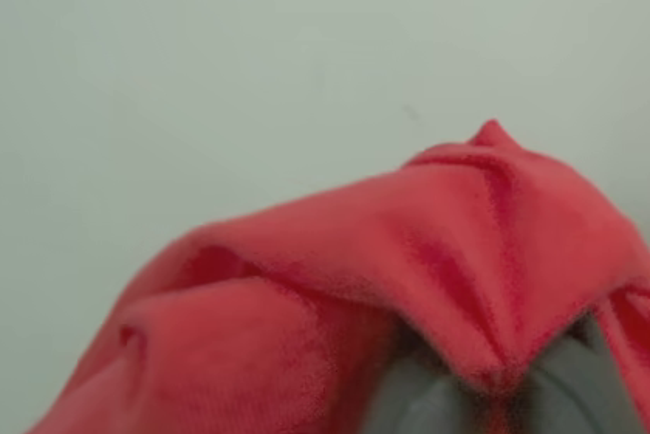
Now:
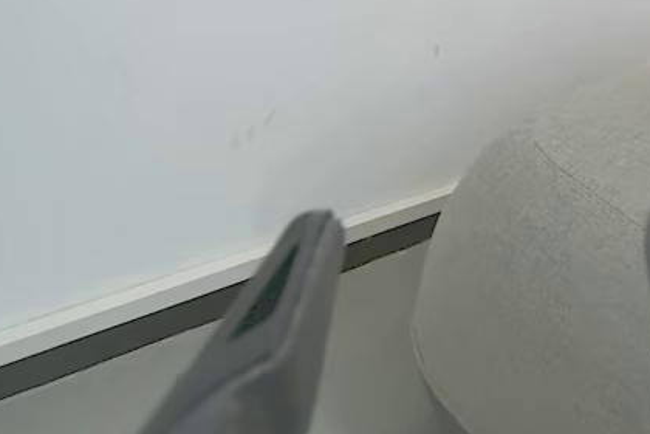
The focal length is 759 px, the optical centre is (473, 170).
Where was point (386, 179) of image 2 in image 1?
hidden
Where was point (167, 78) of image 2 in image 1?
hidden
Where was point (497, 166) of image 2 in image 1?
hidden
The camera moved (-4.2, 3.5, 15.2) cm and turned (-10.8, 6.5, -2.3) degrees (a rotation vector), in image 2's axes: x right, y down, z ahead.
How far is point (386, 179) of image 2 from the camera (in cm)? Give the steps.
Match in image 1: hidden, so can't triangulate
Depth by eye: about 80.2 cm
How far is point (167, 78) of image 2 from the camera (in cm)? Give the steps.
Match in image 1: hidden, so can't triangulate
Depth by eye: about 56.9 cm
